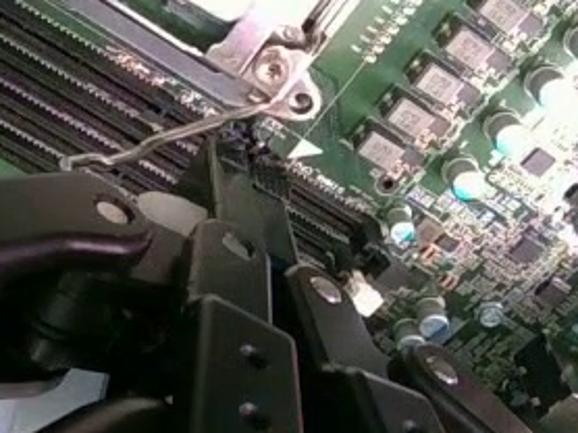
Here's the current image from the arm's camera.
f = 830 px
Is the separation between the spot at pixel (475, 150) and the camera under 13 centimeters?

No

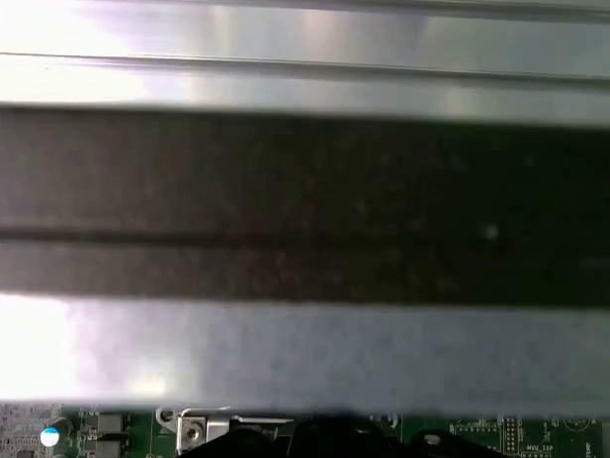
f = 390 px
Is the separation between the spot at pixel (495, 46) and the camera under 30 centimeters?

Yes

